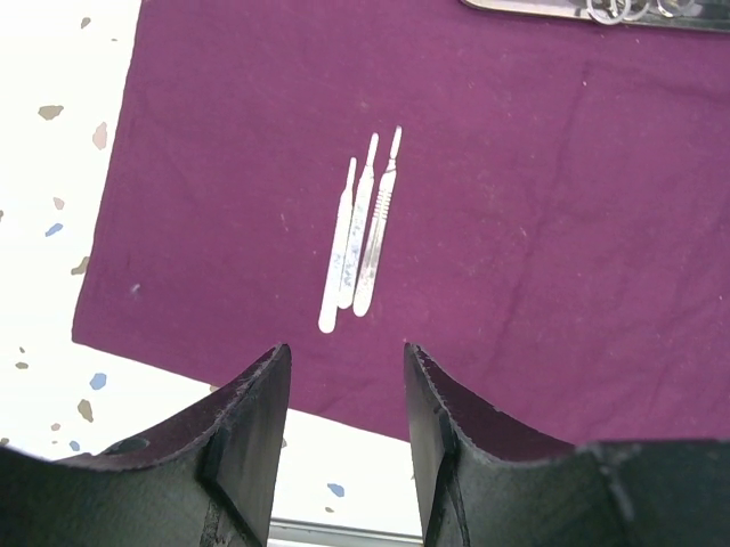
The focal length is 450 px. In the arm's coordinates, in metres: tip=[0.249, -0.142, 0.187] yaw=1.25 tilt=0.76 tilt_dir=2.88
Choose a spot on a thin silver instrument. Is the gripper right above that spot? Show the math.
Thin silver instrument: at (366, 282)
Going straight down, the gripper lands at: (369, 291)
Gap right in the picture ~ -0.002 m
Gap up in the picture ~ 0.007 m
Picture right, in the arm's axes = (cos(yaw), sin(yaw)) = (cos(1.25), sin(1.25)) = (0.315, 0.949)
Picture up, in the arm's axes = (-sin(yaw), cos(yaw)) = (-0.949, 0.315)
Move = gap right * picture right + gap up * picture up = -0.002 * (0.315, 0.949) + 0.007 * (-0.949, 0.315) = (-0.007, 0.000) m
Goal = tip + move = (0.249, -0.142) + (-0.007, 0.000) = (0.242, -0.142) m
Distance to move = sqrt((-0.007)**2 + 0.000**2) = 0.007 m
Lined up (within 0.02 m)? 0.007 < 0.02, so yes
